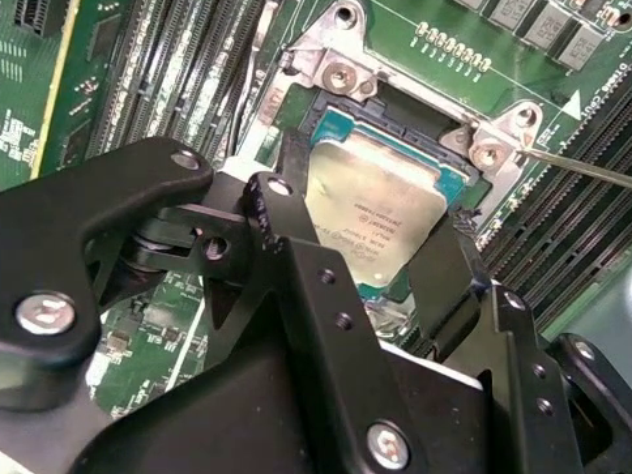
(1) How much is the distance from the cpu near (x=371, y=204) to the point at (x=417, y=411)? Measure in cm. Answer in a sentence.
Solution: The distance from the cpu near (x=371, y=204) to the point at (x=417, y=411) is 7.6 centimetres.
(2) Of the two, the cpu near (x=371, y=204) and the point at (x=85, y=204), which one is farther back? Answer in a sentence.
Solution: From the camera's viewpoint, the farther of the cpu near (x=371, y=204) and the point at (x=85, y=204) is the cpu near (x=371, y=204).
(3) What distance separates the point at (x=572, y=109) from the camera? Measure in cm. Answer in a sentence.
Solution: Relative to the camera, the point at (x=572, y=109) sits at a depth of 13.7 centimetres.
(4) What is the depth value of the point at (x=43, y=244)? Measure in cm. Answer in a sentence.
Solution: The point at (x=43, y=244) has a depth from the camera of 7.0 centimetres.
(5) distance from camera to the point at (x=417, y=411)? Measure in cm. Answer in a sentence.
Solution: Looking through the camera, the point at (x=417, y=411) is about 7.9 centimetres away.
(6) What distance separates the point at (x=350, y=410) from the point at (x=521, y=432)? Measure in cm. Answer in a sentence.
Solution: Measured point to point, the point at (x=350, y=410) and the point at (x=521, y=432) are 3.1 centimetres apart.
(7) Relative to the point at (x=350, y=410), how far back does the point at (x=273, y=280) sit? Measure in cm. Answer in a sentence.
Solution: With the point at (x=350, y=410) set to zero depth, the point at (x=273, y=280) sits at 2.5 centimetres.
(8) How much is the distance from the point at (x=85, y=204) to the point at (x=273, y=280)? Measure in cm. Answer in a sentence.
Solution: The direct distance between the point at (x=85, y=204) and the point at (x=273, y=280) works out to 3.2 centimetres.
